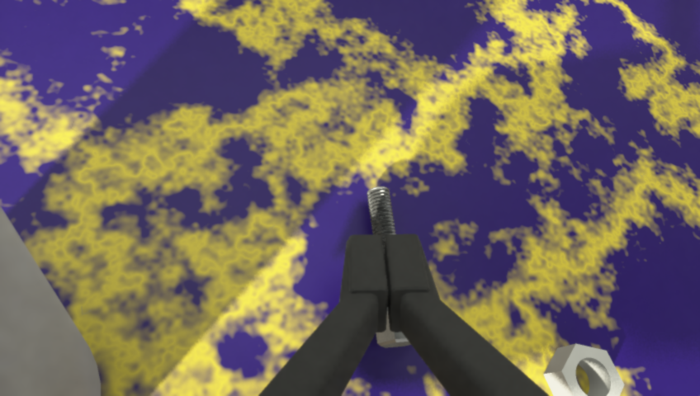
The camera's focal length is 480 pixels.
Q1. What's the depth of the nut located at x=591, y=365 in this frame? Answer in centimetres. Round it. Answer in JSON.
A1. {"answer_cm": 16}

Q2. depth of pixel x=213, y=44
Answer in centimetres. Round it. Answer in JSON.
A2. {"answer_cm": 19}

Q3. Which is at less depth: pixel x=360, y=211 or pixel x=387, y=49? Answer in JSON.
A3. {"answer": "pixel x=360, y=211"}

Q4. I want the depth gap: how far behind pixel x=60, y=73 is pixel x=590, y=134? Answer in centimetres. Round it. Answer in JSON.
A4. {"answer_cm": 5}

